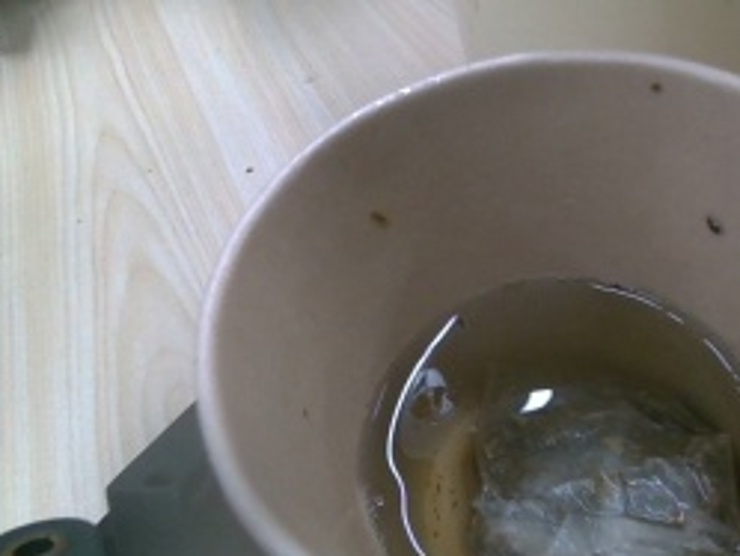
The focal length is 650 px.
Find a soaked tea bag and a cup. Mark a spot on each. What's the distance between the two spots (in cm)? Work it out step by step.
Soaked tea bag: pixel (607, 500), depth: about 8.5 cm
Cup: pixel (625, 170), depth: about 7.7 cm
Offset in the image plane: about 4.1 cm
Depth offset = 8.5 - 7.7 = 0.8 cm
Total distance = sqrt(offset in the image plane^2 + depth offset^2) = sqrt(4.1^2 + 0.8^2) = 4.2 cm
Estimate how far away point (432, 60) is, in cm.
23.7
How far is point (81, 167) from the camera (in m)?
0.234
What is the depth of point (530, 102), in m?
0.072
